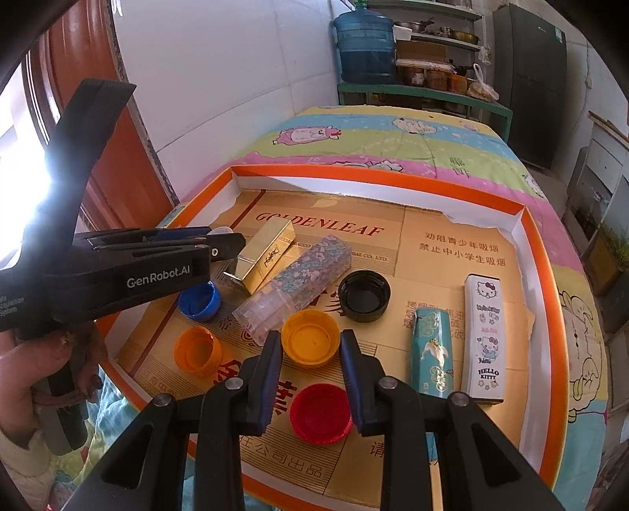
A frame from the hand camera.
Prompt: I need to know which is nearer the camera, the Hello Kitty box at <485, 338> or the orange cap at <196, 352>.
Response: The Hello Kitty box.

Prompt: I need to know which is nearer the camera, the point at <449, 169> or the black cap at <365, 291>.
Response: The black cap at <365, 291>.

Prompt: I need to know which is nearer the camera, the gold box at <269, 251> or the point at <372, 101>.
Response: The gold box at <269, 251>.

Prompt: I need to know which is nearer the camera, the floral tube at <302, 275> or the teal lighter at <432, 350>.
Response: The teal lighter.

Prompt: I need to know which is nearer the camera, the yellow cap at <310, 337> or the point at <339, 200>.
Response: The yellow cap at <310, 337>.

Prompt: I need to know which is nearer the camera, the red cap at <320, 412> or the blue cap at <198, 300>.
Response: The red cap.

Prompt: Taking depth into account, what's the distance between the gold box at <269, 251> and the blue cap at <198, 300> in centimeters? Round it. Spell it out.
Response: Six centimetres.

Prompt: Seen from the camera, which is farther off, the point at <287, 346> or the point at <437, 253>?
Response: The point at <437, 253>.

